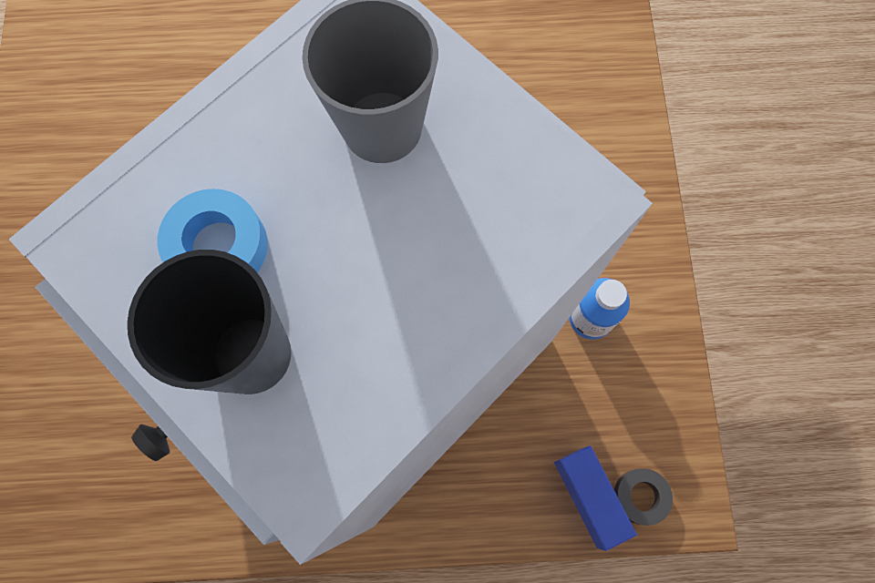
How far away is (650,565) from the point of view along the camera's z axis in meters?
1.366

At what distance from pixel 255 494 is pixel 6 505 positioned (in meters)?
0.568

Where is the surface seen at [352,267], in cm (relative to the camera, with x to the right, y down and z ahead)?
(-5.2, -1.5, 42.7)

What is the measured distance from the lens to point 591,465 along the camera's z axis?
751 mm

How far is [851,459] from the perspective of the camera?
1.419 m

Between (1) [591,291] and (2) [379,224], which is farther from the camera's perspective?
(1) [591,291]

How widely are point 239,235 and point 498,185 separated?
16.2 cm

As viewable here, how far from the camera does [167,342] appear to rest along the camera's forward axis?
352mm

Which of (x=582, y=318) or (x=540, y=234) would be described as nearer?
(x=540, y=234)

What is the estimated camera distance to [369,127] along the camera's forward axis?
38.7 centimetres

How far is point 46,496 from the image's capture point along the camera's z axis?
0.792 meters

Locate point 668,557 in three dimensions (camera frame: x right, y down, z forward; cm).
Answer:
(45.2, 52.0, 137.0)

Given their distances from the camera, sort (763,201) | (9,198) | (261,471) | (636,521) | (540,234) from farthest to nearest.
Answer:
1. (763,201)
2. (9,198)
3. (636,521)
4. (540,234)
5. (261,471)

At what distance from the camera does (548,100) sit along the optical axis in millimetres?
927

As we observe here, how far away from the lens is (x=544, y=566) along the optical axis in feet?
4.486

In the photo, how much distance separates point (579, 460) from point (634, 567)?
747 millimetres

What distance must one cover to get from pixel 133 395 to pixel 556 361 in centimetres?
52.1

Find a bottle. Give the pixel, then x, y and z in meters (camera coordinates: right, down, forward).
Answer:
(601,309), at (0.176, 0.019, 0.753)
